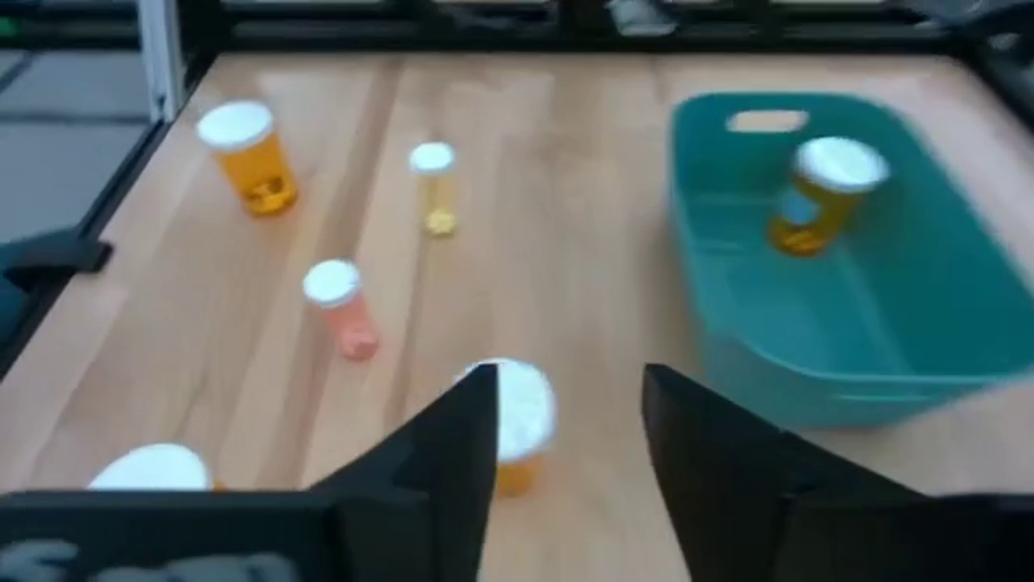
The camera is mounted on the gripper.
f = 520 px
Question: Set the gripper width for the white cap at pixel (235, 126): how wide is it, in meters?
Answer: 0.05 meters

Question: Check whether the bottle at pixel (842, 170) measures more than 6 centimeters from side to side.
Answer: no

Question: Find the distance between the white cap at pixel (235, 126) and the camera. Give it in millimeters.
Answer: 330 millimeters

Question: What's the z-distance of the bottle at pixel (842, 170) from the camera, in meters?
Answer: 0.30 meters

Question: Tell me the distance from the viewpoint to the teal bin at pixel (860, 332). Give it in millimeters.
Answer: 310 millimeters

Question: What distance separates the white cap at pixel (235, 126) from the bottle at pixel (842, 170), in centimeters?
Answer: 37 centimeters

